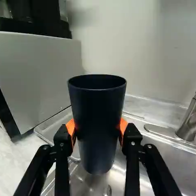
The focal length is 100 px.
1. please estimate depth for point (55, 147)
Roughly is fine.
12 cm
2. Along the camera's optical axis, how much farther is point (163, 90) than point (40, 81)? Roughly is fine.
10 cm
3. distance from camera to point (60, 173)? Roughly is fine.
9 cm
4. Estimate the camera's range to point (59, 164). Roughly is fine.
10 cm
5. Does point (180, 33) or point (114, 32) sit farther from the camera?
Point (114, 32)
